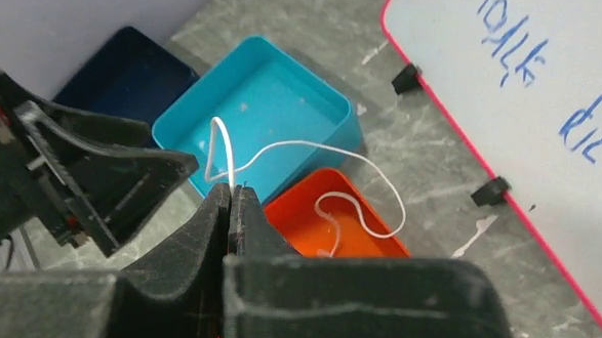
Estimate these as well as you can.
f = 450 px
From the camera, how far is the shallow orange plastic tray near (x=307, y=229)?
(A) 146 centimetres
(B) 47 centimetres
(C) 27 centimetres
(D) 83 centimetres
B
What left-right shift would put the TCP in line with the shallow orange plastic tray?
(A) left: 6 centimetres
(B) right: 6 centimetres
B
